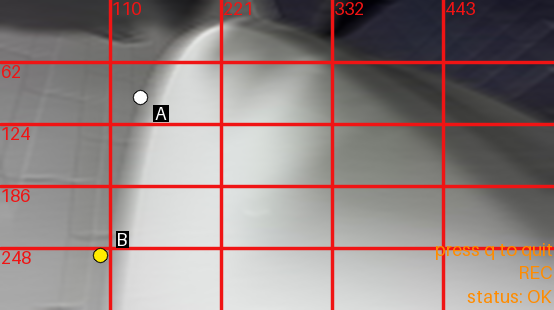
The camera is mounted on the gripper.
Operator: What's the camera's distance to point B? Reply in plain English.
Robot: Measured from the camera, point B is 35.9 cm away.
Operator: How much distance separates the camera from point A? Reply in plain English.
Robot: Relative to the camera, point A sits at a depth of 54.0 cm.
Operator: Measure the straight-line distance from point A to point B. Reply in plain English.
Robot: From point A to point B it is 29.1 cm.
